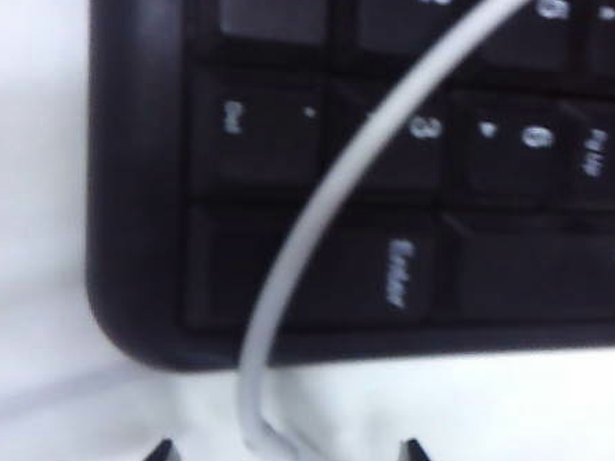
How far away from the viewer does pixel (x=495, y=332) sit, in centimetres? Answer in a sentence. The distance between the lens and pixel (x=495, y=332) is 10.8cm.
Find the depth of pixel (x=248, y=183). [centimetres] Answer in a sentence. The camera is separated from pixel (x=248, y=183) by 9.1cm.
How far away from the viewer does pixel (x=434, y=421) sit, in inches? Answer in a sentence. Seen from the camera, pixel (x=434, y=421) lies at a depth of 5.3in.
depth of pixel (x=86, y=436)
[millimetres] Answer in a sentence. Pixel (x=86, y=436) is at a depth of 109mm.
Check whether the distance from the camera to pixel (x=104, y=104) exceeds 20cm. No.
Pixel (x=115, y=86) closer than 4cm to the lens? No.
